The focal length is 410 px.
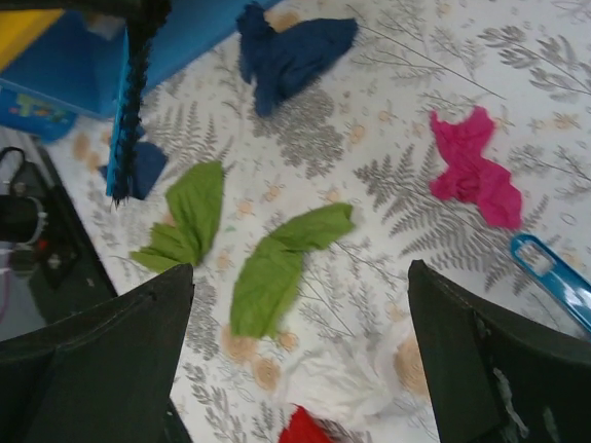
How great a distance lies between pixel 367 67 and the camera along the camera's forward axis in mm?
349

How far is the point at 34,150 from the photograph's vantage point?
1.984 ft

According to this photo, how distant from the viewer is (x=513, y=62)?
29.1cm

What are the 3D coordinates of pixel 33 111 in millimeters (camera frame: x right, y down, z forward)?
(-329, -138, 510)

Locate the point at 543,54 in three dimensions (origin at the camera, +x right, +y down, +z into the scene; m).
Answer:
(0.177, -0.119, 0.282)

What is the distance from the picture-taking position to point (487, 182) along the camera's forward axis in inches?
10.77

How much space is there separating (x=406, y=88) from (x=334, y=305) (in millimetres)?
190

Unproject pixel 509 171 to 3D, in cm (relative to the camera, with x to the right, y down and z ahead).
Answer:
(15.4, -3.6, 28.5)

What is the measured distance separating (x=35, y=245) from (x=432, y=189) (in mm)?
539

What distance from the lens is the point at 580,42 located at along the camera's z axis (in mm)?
271

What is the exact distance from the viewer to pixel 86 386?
7.8 cm

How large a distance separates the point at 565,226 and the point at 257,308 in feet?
0.802

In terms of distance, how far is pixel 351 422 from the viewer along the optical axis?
28.7 centimetres

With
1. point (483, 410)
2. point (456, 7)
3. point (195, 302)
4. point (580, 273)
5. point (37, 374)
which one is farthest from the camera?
point (195, 302)

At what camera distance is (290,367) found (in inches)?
13.99

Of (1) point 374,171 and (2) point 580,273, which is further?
(1) point 374,171

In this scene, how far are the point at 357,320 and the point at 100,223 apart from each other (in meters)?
0.353

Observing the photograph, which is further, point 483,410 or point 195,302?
point 195,302

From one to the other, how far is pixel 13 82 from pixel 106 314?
0.445m

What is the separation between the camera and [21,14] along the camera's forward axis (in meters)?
0.372

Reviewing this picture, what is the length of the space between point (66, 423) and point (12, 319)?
642 mm

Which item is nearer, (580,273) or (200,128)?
(580,273)

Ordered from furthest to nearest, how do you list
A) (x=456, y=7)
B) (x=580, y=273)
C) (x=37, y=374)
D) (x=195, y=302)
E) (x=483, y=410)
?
1. (x=195, y=302)
2. (x=456, y=7)
3. (x=580, y=273)
4. (x=483, y=410)
5. (x=37, y=374)
